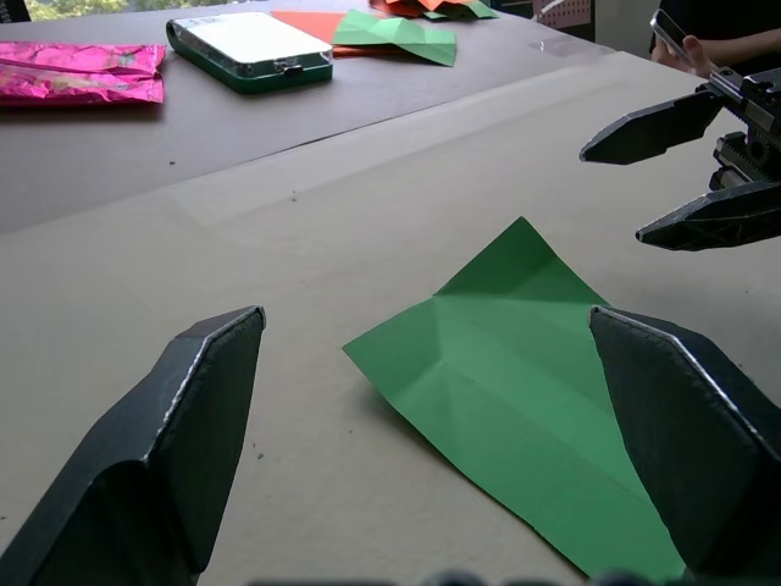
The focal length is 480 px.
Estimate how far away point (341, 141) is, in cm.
38.7
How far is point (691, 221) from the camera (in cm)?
21.3
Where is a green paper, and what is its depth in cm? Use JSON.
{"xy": [359, 27], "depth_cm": 56.0}
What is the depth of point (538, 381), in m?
0.22
